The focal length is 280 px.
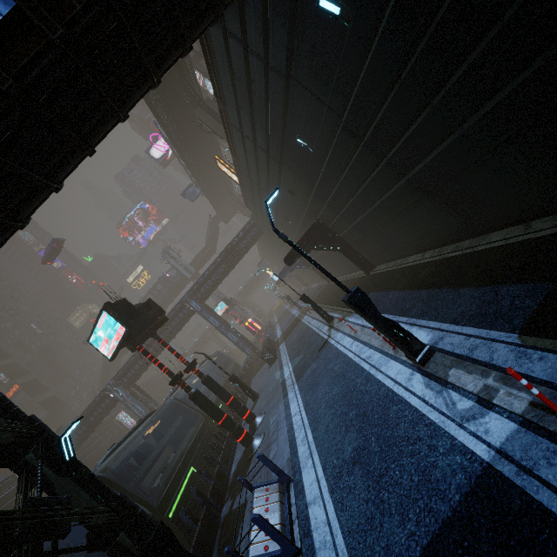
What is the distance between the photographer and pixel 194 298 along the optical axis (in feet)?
112

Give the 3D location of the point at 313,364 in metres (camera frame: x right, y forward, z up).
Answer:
(1.84, 14.54, -4.48)

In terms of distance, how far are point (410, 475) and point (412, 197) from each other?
838 cm

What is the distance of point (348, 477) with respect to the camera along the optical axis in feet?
20.7

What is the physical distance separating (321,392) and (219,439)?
8.34 meters

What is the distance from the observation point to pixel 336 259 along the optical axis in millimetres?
24141

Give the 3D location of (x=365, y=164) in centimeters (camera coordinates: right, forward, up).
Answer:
(317, 1011, 415)

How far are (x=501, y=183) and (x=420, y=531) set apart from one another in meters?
7.88

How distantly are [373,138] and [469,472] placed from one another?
865cm

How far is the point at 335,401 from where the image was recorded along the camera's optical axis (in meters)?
9.48

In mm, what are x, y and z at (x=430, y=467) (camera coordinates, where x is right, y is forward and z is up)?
(2609, 4785, -3252)

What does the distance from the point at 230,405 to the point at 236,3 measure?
54.8 ft

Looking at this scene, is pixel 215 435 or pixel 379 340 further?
pixel 215 435

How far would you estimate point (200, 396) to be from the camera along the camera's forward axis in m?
13.1

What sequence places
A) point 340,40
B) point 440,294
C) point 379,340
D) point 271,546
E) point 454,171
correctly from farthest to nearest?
1. point 379,340
2. point 440,294
3. point 454,171
4. point 340,40
5. point 271,546

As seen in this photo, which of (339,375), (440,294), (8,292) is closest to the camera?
(440,294)

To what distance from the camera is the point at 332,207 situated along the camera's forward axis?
50.5 ft

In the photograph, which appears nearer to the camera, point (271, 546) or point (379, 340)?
point (271, 546)

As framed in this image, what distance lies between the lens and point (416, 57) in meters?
5.95

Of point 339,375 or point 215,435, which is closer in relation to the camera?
point 339,375

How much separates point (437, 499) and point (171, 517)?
11.2m

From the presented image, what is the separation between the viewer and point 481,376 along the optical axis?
5.20 metres

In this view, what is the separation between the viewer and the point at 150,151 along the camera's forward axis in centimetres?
7112
